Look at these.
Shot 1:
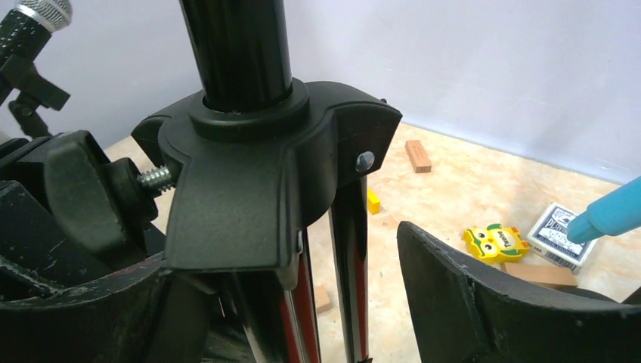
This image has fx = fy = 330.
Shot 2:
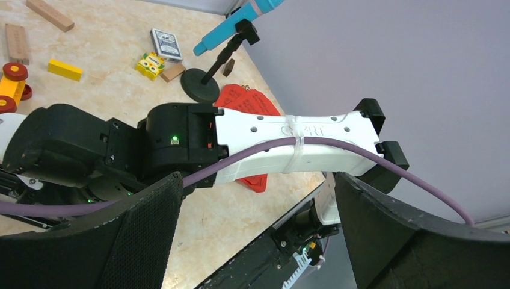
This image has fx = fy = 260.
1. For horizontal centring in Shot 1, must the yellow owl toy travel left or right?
Left
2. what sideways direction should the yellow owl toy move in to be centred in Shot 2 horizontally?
Right
